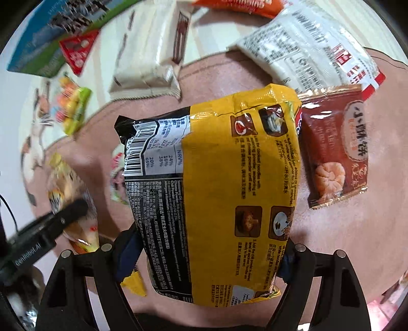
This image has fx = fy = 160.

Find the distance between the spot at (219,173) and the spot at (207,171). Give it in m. Straight line: 0.005m.
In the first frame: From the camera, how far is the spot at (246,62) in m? Depth: 0.146m.
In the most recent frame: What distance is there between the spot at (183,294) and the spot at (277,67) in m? It comes to 0.217m.
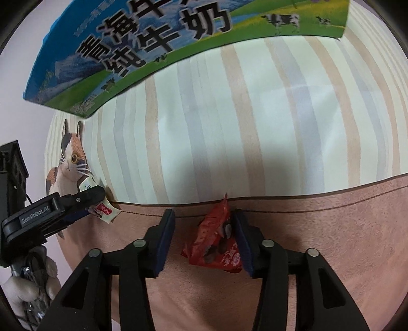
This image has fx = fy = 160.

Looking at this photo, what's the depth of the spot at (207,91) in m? I'd estimate 0.117m.
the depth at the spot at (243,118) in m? The camera is 0.110m from the spot at (243,118).
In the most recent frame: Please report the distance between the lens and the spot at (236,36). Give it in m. Approximately 0.091m.
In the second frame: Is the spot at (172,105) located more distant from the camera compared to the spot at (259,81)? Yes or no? Yes.
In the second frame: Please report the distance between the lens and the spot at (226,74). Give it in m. The spot at (226,74) sits about 0.109m away.
